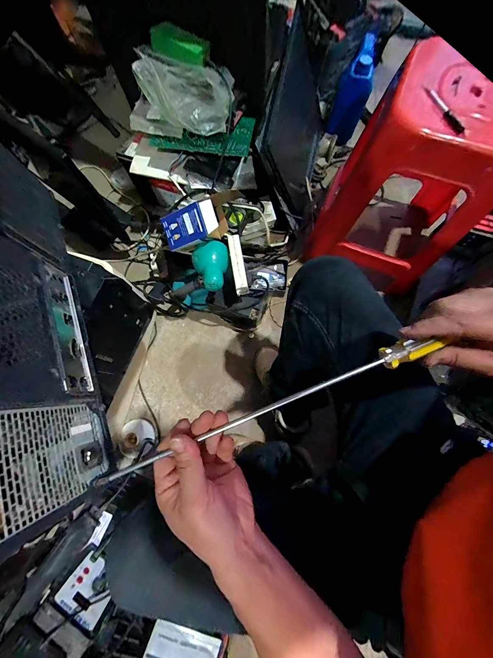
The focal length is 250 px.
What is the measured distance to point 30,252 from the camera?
26.3 centimetres

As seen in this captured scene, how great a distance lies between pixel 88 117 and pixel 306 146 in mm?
714

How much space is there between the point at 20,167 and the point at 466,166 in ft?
2.039

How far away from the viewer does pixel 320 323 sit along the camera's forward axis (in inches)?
15.65

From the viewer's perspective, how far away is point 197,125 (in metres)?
0.535

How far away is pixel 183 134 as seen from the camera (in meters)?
0.574

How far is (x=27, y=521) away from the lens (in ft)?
0.527

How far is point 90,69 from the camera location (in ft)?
2.652

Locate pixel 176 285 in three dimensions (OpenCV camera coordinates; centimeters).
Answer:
(-21.6, -13.4, 76.6)

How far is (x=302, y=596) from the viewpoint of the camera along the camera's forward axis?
237mm

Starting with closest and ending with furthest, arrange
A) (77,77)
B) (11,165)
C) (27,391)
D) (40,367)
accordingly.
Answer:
(27,391), (40,367), (11,165), (77,77)

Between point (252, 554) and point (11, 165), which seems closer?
point (252, 554)

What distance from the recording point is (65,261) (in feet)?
1.043

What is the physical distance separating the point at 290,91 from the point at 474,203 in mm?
462

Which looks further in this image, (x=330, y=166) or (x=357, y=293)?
(x=330, y=166)

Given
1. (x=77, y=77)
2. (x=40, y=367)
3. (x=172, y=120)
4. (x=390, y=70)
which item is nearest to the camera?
(x=40, y=367)

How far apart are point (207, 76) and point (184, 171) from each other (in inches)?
7.68

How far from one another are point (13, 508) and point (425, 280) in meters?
0.815

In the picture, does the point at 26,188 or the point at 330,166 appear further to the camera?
the point at 330,166

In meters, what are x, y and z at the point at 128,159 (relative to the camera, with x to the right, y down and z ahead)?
(-0.324, -0.465, 0.684)

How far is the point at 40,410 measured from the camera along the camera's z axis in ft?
0.674

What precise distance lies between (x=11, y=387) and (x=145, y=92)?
60.4 cm

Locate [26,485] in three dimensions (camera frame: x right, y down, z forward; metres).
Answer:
(-0.150, 0.107, 0.170)
